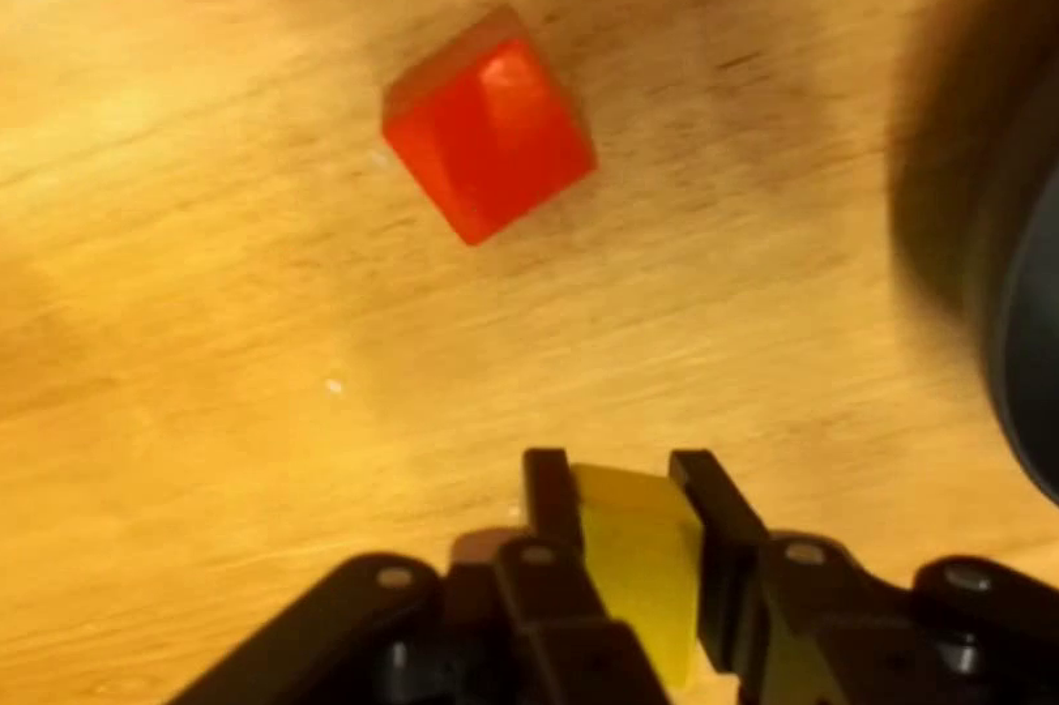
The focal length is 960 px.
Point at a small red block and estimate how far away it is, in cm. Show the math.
Location: (487, 139)
Edges: (413, 175), (555, 84)
Size in the image = sqrt((555 - 413)^2 + (175 - 84)^2) = 169 px
Actual size: about 3.7 cm
Distance from the camera = focal length * actual size / size in the image = 960 * 3.7 / 169 = 21.0 cm
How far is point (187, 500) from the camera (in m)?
0.318
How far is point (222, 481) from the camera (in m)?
0.312
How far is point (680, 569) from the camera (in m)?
0.147
